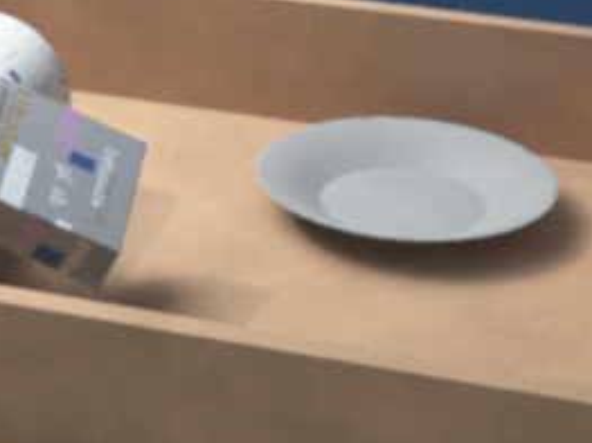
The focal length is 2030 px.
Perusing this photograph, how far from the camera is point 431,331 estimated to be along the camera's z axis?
93.3 cm

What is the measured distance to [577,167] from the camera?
1.112 metres

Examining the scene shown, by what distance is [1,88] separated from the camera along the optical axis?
36.44 inches

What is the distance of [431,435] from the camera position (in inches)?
29.95
